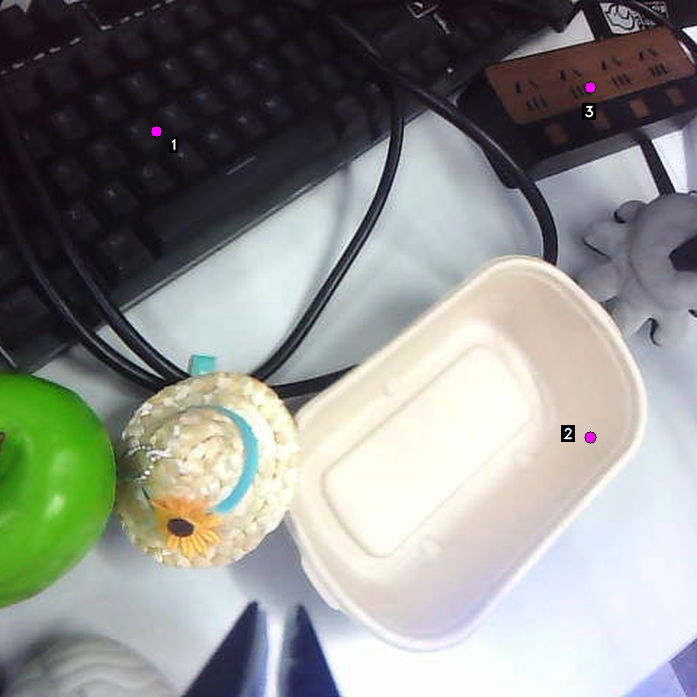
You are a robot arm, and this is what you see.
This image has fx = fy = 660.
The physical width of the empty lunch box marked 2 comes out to twelve centimetres.
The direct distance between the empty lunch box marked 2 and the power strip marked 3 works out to twenty-four centimetres.
